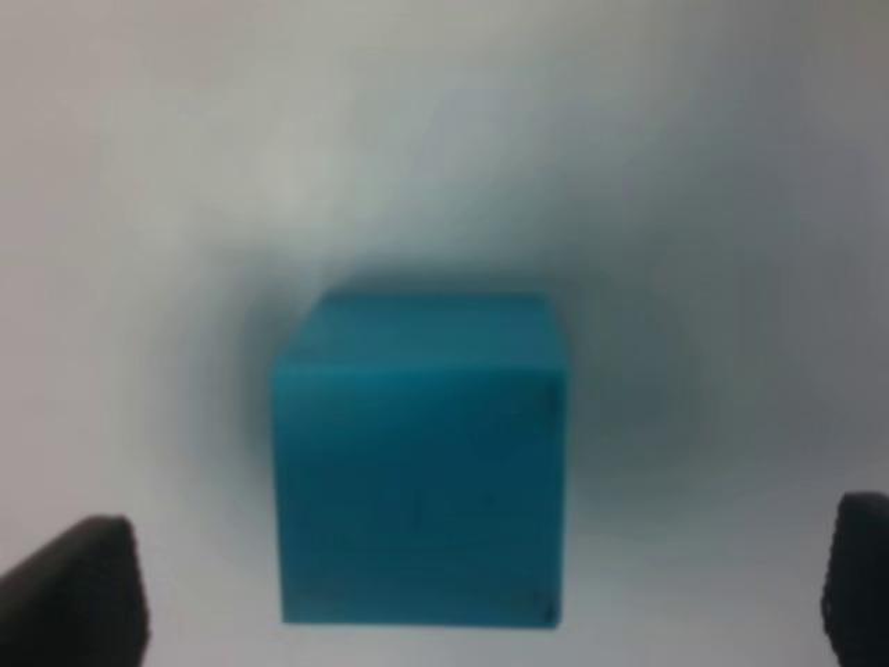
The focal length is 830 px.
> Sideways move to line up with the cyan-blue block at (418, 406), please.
left 8 millimetres
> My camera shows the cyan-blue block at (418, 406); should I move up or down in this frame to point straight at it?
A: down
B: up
B
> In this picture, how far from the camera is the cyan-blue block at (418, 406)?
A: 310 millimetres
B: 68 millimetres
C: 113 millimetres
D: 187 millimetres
C
